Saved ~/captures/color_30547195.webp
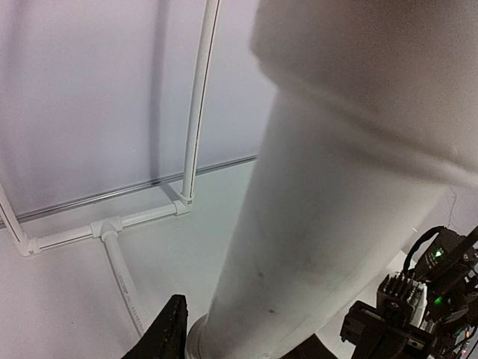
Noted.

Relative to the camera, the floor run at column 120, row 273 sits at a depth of 42cm.
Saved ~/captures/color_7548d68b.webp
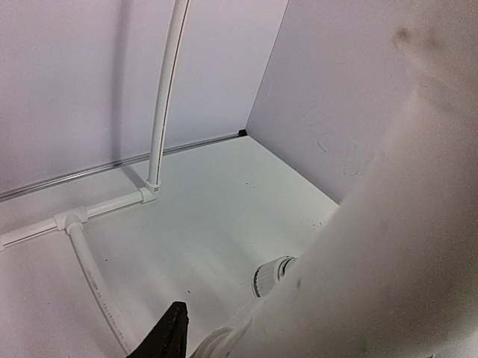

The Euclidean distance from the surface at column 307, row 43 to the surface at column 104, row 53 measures 58cm.
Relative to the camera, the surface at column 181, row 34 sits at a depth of 36cm.
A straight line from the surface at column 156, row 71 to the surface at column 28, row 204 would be 43cm long.
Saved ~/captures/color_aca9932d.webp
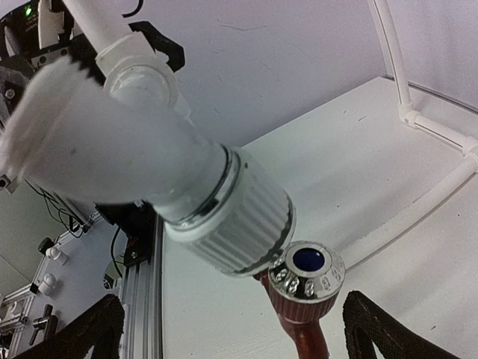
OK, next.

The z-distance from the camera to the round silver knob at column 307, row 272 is 11cm.
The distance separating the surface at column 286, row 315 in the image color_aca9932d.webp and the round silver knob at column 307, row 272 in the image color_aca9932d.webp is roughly 3cm.
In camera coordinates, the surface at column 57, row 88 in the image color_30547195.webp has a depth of 40cm.
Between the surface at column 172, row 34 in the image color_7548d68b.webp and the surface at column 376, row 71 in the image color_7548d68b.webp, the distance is 54cm.
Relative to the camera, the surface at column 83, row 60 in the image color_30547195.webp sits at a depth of 41cm.
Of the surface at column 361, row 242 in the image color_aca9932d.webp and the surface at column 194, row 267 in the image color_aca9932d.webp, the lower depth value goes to the surface at column 361, row 242 in the image color_aca9932d.webp.
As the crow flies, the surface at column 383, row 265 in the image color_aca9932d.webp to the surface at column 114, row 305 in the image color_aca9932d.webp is 31cm.
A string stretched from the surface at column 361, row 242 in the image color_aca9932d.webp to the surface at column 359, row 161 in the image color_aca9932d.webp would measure 19cm.
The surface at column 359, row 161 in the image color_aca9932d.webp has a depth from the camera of 43cm.
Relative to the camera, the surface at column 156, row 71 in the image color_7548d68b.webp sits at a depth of 57cm.
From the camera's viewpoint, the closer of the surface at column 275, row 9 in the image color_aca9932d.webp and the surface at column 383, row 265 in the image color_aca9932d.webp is the surface at column 383, row 265 in the image color_aca9932d.webp.
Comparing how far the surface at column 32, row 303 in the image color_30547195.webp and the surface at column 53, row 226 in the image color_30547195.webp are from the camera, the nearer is the surface at column 32, row 303 in the image color_30547195.webp.
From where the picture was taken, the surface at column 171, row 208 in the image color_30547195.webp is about 57cm away.
